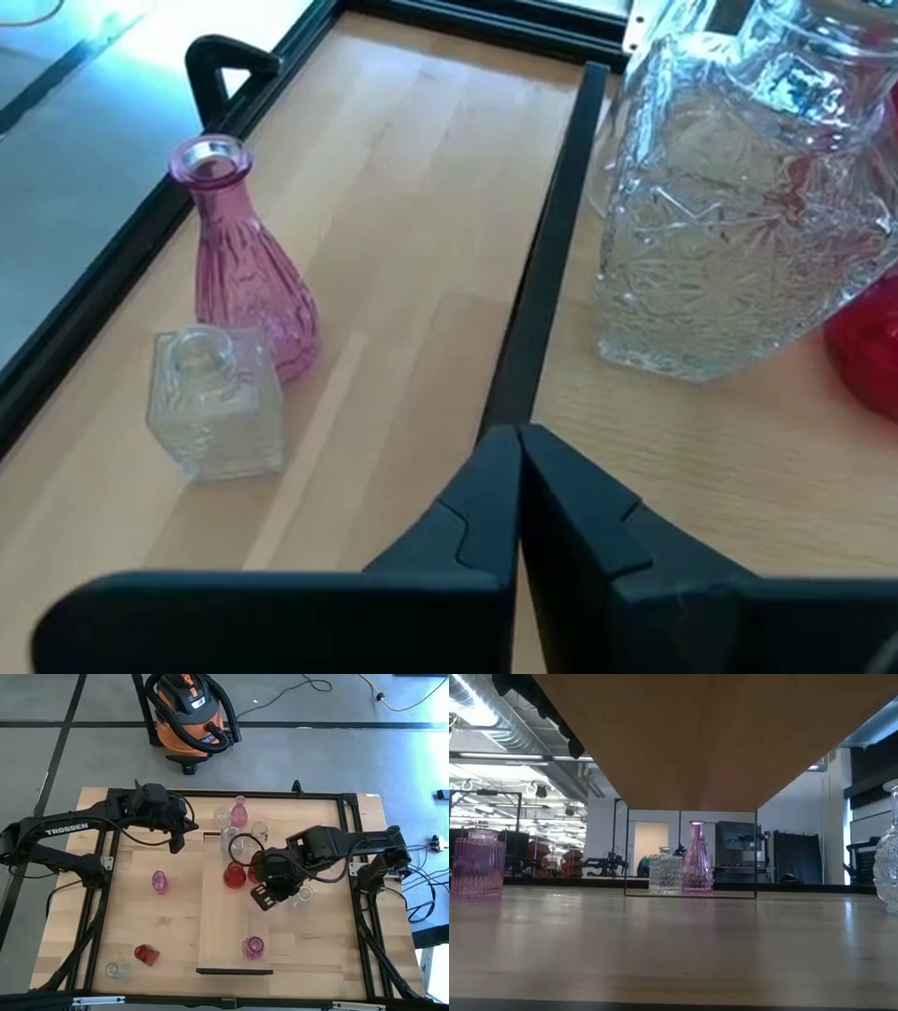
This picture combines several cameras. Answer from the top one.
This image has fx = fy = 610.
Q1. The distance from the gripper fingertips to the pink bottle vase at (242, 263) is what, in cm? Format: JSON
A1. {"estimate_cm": 23.2}

